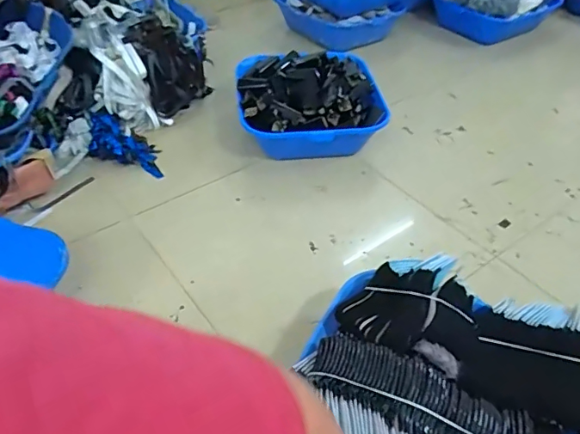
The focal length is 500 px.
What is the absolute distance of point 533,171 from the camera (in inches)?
72.42

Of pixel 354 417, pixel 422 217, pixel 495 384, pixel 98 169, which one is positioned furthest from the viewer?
pixel 98 169

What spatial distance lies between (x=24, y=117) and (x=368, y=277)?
115.4 cm

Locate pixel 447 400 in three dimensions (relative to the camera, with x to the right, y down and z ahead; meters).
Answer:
(0.270, 0.317, 0.854)

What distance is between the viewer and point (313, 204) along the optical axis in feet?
5.37

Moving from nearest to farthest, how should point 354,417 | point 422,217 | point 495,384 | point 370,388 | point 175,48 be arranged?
point 354,417
point 370,388
point 495,384
point 422,217
point 175,48

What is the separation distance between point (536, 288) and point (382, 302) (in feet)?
2.02

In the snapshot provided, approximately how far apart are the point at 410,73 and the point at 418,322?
1.70m

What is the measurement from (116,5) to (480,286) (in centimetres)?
173.4

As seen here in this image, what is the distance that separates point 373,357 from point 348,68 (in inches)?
51.34

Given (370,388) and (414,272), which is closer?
(370,388)

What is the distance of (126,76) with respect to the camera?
1.80 m

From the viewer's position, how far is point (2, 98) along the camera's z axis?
1.52m

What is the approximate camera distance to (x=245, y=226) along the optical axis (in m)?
1.59

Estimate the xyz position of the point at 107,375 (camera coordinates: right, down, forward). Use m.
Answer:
(-0.056, 0.048, 0.152)

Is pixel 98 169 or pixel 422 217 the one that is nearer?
pixel 422 217

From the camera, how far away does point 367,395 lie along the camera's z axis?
0.83m

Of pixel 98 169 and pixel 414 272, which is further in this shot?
pixel 98 169

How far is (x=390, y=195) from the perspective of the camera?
167.9cm

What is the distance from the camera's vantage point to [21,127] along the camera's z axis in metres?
1.52

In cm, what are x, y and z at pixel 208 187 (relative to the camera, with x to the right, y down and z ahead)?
(-28.3, -10.2, 172.5)

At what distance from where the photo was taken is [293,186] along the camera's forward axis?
1.71 meters

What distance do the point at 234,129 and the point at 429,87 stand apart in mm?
939
